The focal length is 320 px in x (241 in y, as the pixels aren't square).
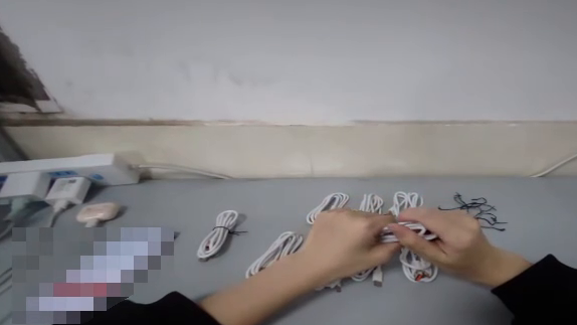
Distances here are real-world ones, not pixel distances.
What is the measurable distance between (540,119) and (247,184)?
0.53m

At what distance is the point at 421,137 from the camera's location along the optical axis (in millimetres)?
519

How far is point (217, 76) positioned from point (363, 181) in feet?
1.02

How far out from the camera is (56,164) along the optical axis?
57.4 cm

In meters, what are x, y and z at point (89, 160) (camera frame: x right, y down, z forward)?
(-0.288, 0.002, 0.575)

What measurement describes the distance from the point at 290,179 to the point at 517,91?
1.417 feet

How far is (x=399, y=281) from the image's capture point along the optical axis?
29.4cm

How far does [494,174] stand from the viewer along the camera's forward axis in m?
0.52

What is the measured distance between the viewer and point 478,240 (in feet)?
0.71

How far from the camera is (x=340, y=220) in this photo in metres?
0.27

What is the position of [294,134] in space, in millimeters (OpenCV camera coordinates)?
(15, -59, 556)

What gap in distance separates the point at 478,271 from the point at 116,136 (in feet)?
1.96

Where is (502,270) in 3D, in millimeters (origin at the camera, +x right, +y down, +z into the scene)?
(185, 123, 229)

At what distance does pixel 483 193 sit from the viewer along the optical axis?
45.0cm

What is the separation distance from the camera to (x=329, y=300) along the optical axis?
288mm

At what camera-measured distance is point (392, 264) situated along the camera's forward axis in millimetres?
312

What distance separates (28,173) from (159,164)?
15.9 centimetres

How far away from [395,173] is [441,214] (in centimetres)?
34.1
